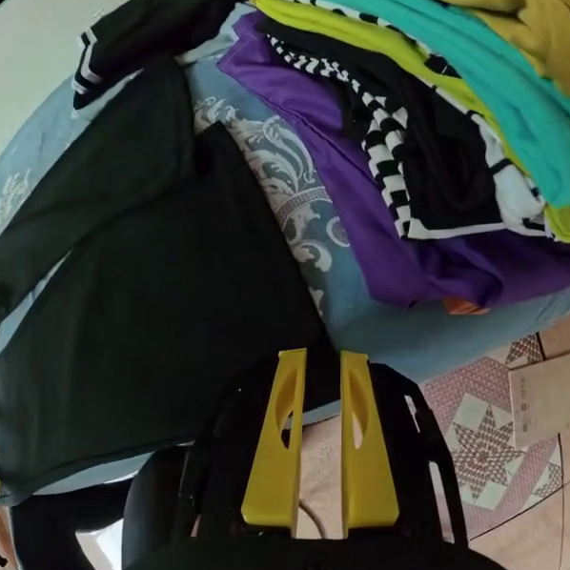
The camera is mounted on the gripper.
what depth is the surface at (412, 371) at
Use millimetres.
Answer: 152 millimetres
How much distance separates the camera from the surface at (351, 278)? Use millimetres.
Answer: 165 millimetres
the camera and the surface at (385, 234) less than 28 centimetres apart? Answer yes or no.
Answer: yes
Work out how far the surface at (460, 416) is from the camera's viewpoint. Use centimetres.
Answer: 46.9 centimetres
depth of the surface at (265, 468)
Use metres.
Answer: 0.060 metres
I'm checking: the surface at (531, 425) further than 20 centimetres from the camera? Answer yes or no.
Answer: yes
